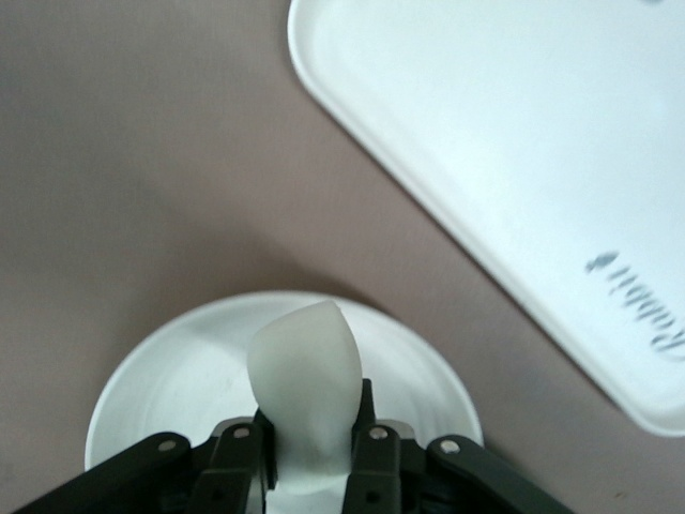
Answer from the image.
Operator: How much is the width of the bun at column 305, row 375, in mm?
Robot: 31 mm.
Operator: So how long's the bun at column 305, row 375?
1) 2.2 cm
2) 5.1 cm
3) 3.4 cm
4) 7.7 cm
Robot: 2
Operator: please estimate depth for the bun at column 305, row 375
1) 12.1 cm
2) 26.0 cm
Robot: 1
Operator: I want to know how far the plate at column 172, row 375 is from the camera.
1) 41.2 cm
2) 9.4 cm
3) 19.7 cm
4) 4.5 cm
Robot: 3
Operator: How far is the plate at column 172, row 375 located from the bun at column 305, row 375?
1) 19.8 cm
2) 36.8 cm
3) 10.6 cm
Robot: 3
